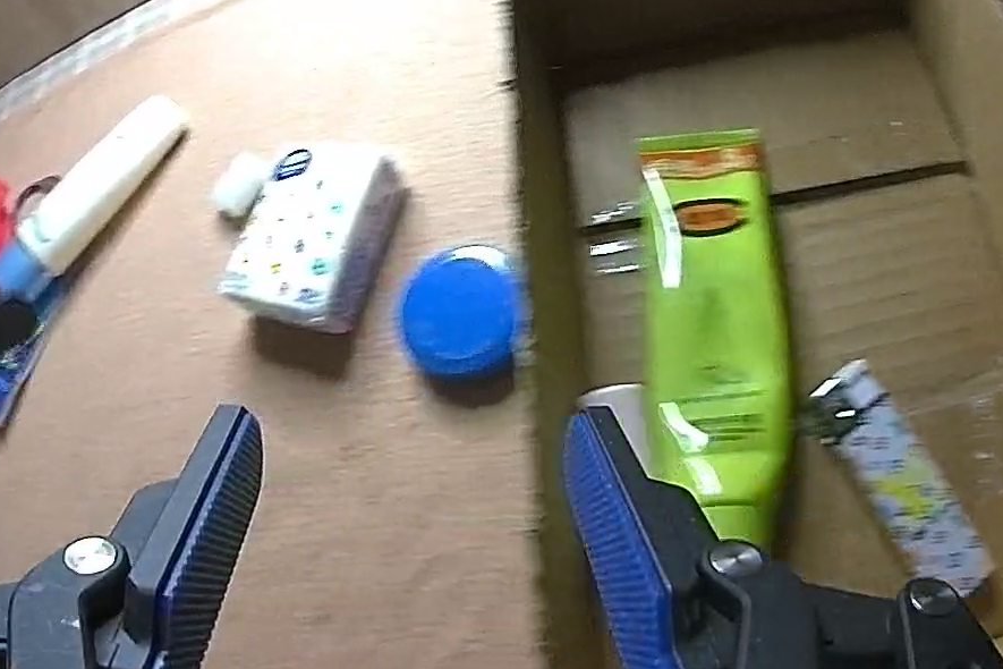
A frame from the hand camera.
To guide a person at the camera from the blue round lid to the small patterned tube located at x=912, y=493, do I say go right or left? Right.
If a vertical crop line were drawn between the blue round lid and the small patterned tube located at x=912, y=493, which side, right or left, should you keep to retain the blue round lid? Left.
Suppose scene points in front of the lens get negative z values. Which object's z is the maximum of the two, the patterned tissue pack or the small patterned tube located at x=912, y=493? The small patterned tube.
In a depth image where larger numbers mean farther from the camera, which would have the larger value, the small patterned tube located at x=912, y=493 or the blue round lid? The blue round lid.
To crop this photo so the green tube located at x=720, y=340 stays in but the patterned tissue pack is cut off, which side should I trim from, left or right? Left.
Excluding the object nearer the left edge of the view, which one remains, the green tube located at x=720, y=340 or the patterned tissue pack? The green tube.
